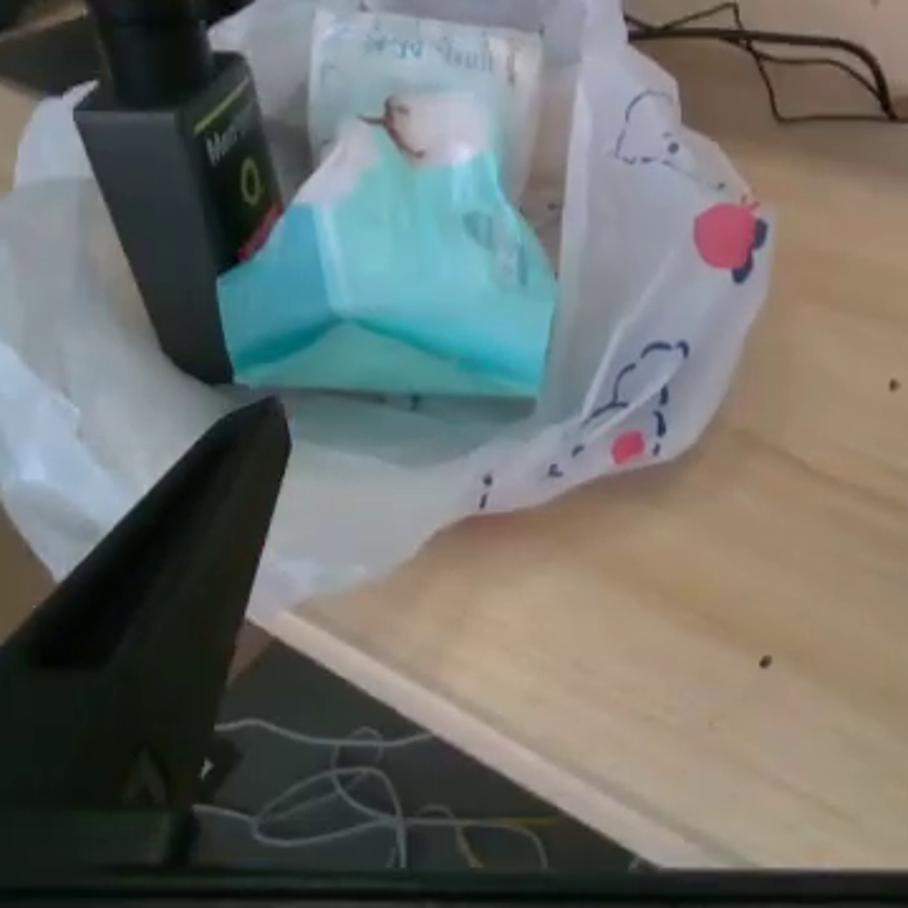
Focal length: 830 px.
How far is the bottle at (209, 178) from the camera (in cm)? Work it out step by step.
Actual span ≈ 5.1 cm
Opposite edges: (107, 204), (268, 164)
Span in pixels = √((268 − 107)² + (204 − 164)²) = 166 px
Depth = focal length × actual span / span in pixels = 830 × 5.1 / 166 = 25.5 cm
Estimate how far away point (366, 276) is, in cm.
23.5
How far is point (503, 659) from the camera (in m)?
0.212
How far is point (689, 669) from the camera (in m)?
0.211
